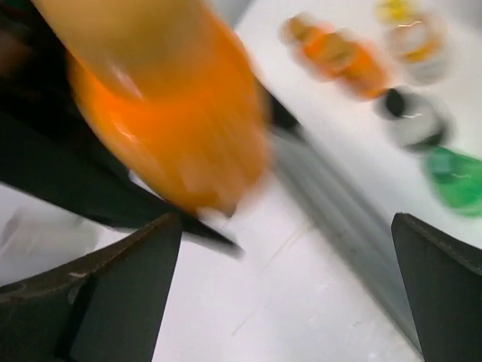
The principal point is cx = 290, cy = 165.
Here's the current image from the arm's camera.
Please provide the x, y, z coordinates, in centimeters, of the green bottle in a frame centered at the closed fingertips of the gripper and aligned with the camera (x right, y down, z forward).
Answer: 15.5, -0.8, 16.1
